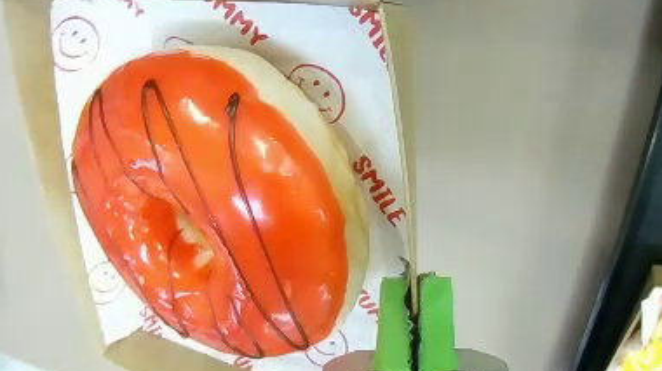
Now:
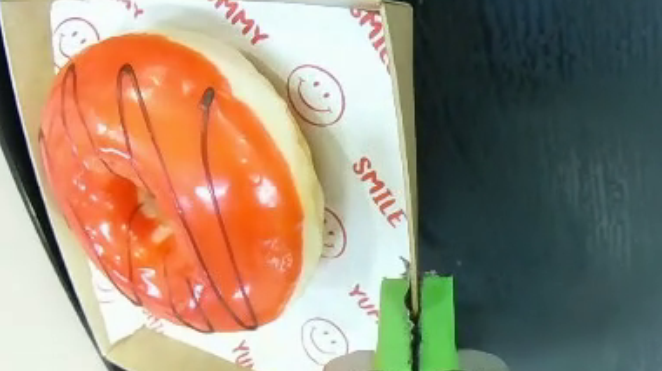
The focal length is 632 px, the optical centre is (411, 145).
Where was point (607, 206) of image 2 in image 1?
out of view
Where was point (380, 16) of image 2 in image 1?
moved
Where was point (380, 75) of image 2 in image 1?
moved
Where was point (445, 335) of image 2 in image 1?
on the gripper
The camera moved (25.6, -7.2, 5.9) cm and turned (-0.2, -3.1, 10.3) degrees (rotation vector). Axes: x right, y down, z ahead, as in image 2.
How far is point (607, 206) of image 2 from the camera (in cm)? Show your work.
Match in image 1: out of view, so can't triangulate
Depth by eye ≈ 19.8 cm
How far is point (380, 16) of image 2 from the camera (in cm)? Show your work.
Match in image 1: it moved, so can't triangulate
Depth by eye ≈ 12.8 cm
